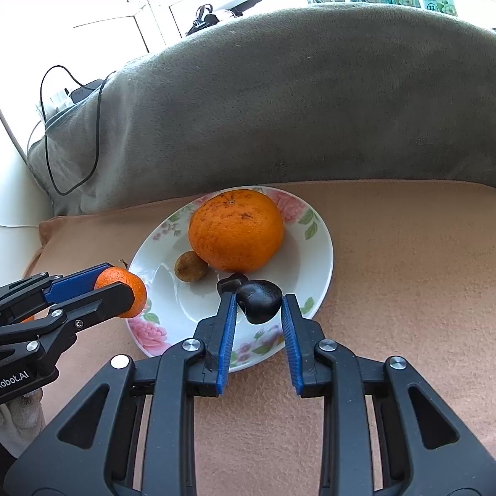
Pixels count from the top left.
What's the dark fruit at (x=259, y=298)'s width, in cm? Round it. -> 2 centimeters
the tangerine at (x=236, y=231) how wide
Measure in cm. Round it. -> 7 centimeters
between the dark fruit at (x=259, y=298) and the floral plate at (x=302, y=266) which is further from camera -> the floral plate
